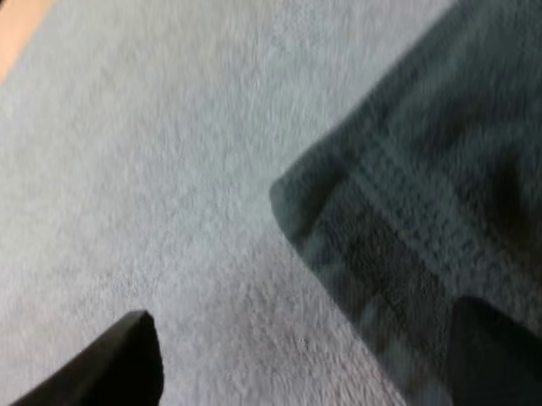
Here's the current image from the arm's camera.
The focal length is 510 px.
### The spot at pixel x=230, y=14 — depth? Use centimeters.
Close to 27.0cm.

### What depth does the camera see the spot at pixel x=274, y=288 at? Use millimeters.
239mm, roughly.

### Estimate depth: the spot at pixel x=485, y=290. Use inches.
Somewhere near 7.6in.

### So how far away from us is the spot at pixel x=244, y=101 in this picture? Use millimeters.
It's about 260mm away.

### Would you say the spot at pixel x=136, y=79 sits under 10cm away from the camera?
No

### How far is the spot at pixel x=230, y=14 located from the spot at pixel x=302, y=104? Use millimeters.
The distance is about 69mm.

